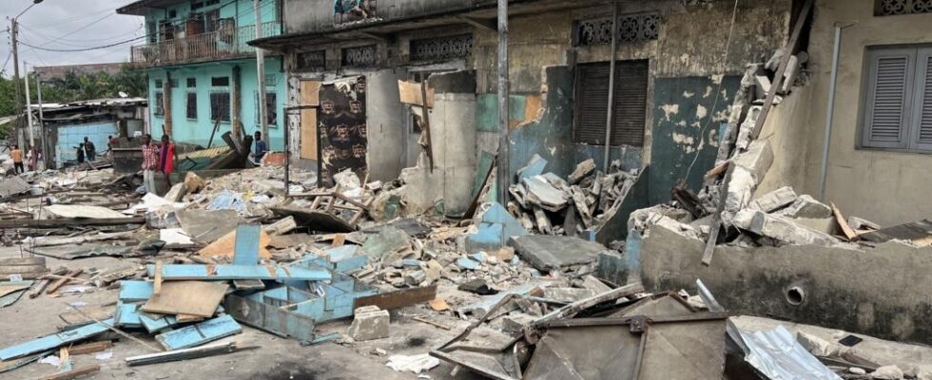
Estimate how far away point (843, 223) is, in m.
5.953
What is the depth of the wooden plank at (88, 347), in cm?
542.2
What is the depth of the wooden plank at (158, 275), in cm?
589.1
